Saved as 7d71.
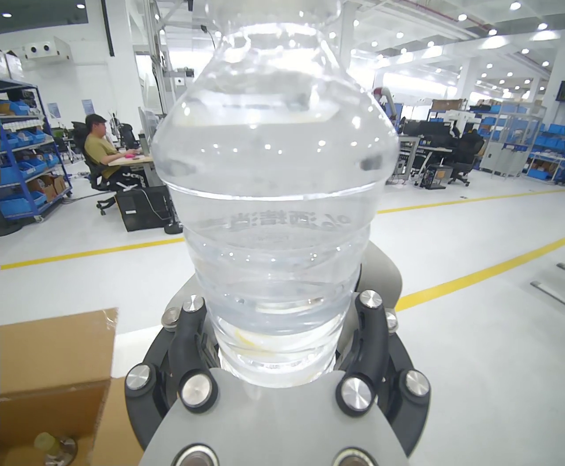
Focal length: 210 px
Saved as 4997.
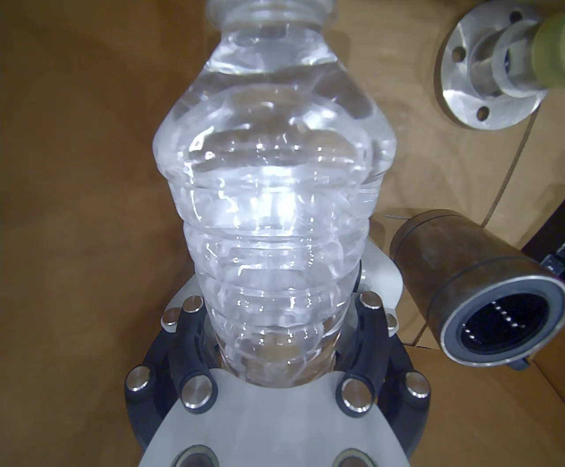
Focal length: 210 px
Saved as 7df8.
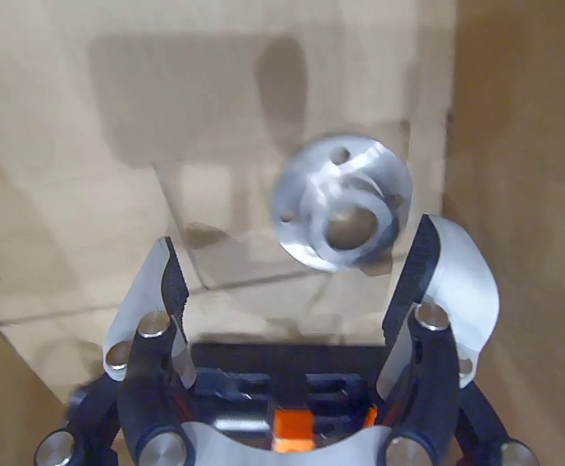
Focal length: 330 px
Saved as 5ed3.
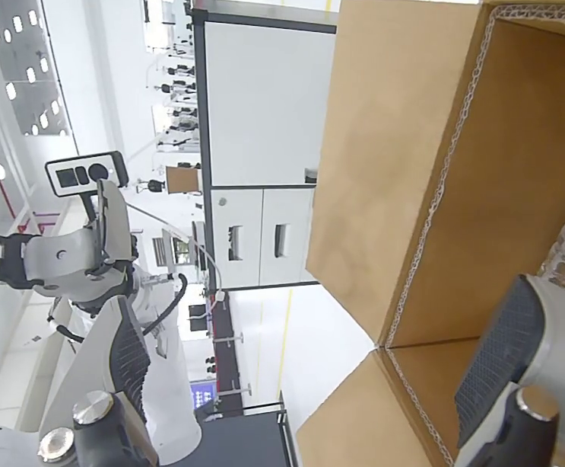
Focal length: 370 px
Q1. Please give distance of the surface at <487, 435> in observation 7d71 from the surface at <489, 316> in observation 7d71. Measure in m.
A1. 0.80 meters

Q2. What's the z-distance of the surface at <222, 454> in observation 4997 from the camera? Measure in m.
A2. 0.05 meters

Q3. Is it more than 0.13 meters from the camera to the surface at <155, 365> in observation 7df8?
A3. no

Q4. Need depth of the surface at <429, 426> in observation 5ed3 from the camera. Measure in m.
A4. 0.22 meters

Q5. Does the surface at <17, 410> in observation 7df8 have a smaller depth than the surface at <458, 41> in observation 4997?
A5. no

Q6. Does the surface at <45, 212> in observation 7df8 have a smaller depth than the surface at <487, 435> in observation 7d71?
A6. yes

